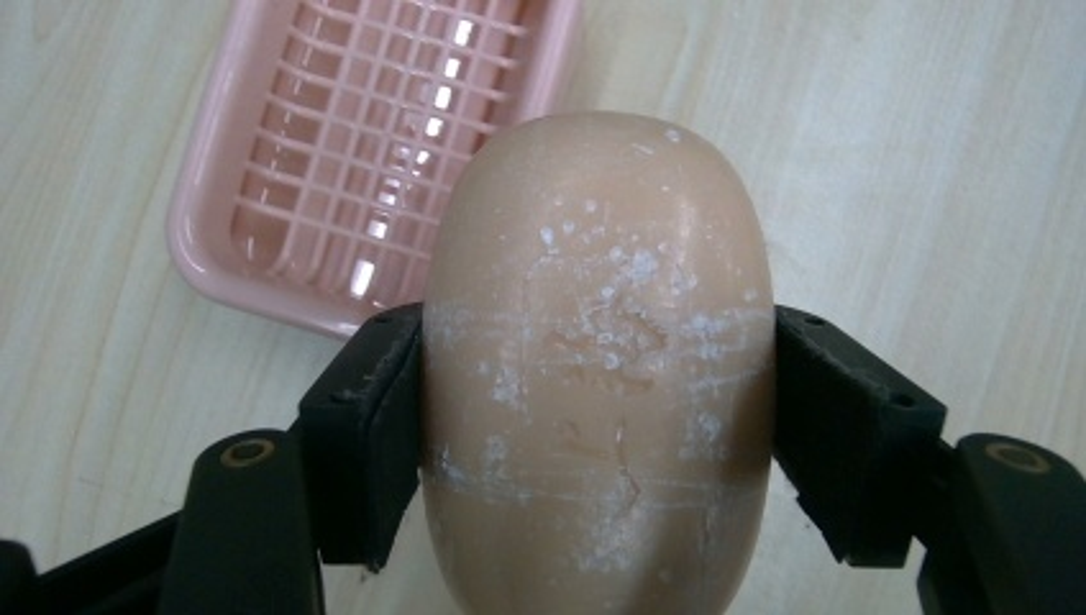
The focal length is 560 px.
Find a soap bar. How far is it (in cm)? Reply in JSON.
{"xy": [598, 313], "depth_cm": 7.6}
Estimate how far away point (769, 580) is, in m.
0.169
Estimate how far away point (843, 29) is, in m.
0.172
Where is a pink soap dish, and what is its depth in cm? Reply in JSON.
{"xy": [364, 90], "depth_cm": 15.8}
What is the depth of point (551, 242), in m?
0.077
